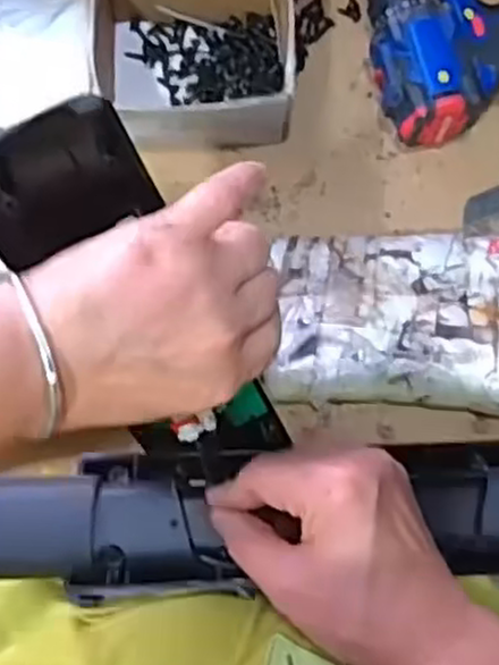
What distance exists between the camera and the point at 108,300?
304mm

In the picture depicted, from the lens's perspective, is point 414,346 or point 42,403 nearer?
point 42,403

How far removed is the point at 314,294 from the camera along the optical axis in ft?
1.70

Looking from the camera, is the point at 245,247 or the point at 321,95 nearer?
the point at 245,247

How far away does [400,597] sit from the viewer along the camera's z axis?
318 millimetres

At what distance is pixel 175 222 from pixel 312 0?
1.116ft

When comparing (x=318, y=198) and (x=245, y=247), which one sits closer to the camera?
(x=245, y=247)

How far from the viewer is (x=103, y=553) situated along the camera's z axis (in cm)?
39.5

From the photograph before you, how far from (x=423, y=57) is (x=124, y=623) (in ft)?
1.22

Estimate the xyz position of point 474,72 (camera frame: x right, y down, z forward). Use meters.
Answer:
(0.144, -0.165, 0.528)

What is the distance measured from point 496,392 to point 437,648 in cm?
21.7

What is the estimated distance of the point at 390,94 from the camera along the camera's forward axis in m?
0.54

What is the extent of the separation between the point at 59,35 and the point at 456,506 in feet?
1.18

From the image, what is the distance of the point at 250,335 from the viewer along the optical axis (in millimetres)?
344

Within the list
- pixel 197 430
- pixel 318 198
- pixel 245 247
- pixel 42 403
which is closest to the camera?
pixel 42 403

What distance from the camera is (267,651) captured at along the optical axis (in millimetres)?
341

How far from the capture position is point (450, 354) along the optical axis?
0.50 m

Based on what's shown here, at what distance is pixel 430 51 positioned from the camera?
0.52 m

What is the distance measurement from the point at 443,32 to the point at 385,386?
0.746 feet

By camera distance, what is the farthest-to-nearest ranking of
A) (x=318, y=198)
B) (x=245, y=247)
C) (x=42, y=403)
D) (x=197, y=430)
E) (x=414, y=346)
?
(x=318, y=198) → (x=414, y=346) → (x=197, y=430) → (x=245, y=247) → (x=42, y=403)

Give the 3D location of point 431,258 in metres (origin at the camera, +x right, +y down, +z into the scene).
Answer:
(0.117, -0.047, 0.533)

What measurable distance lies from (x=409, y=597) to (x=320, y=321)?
8.72 inches

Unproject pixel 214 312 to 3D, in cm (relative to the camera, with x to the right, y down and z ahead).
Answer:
(-1.2, -0.7, 31.7)
